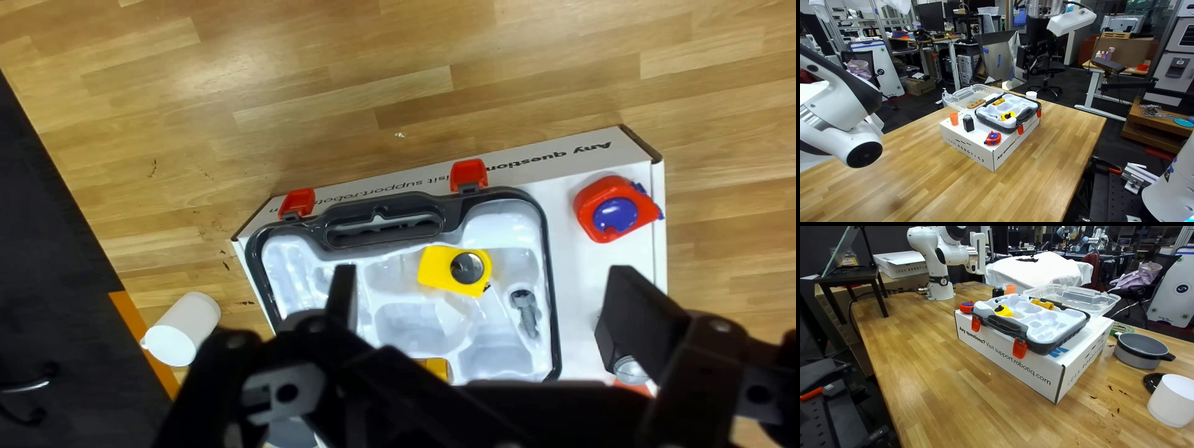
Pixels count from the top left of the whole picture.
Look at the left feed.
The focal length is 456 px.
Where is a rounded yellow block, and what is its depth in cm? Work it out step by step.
Location: (443, 269)
Edges: (420, 260), (490, 276)
Size in pixels = √((490 − 420)² + (276 − 260)²) = 72 px
Actual size ≈ 6.5 cm
Depth = focal length × actual size / size in pixels = 456 × 6.5 / 72 = 41.2 cm
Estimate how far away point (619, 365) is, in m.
0.402
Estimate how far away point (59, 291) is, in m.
1.641
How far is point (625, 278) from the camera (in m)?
0.147
